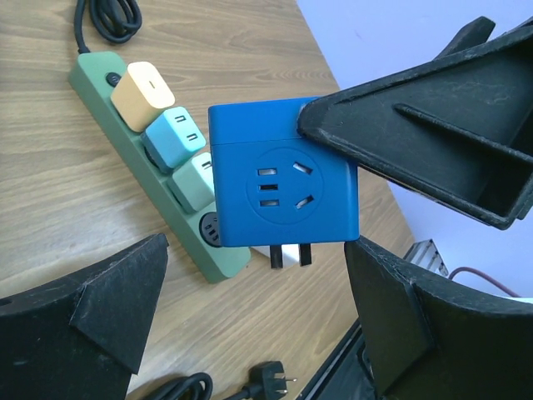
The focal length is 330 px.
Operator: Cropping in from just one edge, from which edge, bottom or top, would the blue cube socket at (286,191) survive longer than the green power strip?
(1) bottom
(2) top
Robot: 1
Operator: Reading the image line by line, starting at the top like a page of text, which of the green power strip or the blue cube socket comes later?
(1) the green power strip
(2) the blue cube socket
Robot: 1
